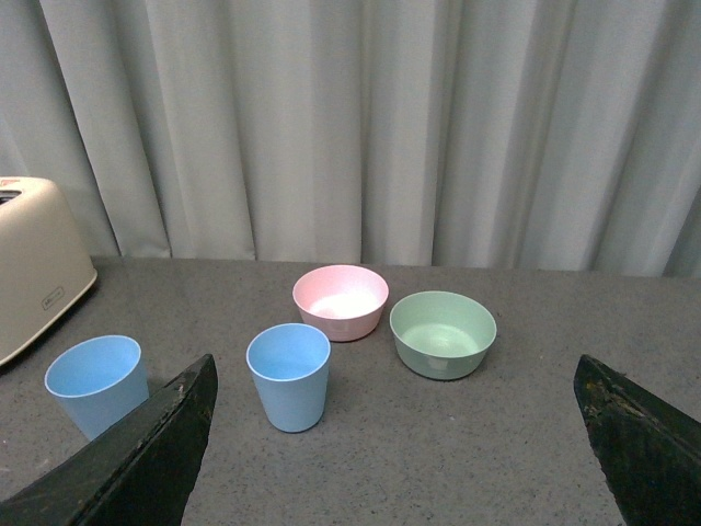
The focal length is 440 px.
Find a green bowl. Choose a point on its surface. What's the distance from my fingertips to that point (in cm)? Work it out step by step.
Where the fingertips would meet: at (385, 366), depth: about 10.0 cm
Green bowl: at (444, 331), depth: about 54.7 cm
Forward = object depth - fingertip depth = 54.7 - 10.0 = 44.7 cm
Right of the fingertips: about 10.9 cm
Down from the fingertips: about 5.7 cm
Total distance = sqrt(forward^2 + right^2 + down^2) = sqrt(44.7^2 + 10.9^2 + 5.7^2) = 46.4 cm
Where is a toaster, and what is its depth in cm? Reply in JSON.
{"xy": [47, 271], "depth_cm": 54.3}
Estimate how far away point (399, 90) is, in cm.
57.4
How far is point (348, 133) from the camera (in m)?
0.600
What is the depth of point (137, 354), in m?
0.402
